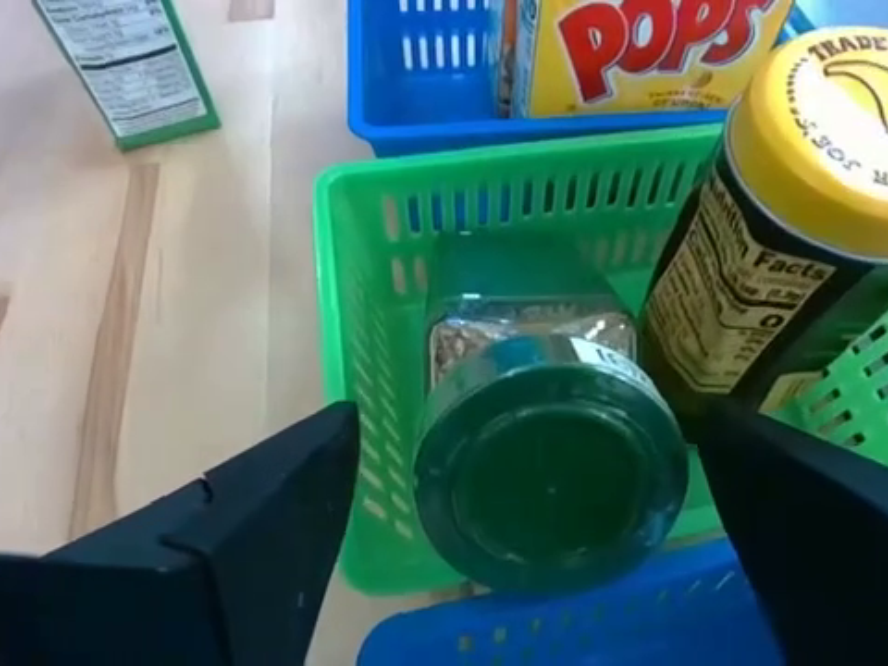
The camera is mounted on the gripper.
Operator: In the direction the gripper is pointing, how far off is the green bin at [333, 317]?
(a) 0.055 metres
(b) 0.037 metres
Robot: b
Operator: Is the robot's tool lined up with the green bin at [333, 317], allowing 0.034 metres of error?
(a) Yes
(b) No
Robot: b
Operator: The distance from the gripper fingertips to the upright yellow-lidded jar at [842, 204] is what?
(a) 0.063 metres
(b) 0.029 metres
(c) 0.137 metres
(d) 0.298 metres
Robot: a
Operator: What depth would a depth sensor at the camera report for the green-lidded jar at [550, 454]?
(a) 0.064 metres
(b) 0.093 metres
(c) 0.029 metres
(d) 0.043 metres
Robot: b
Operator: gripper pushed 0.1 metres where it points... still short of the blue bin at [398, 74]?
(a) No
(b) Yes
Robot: b
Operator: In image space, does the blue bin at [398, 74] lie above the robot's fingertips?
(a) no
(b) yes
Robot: b
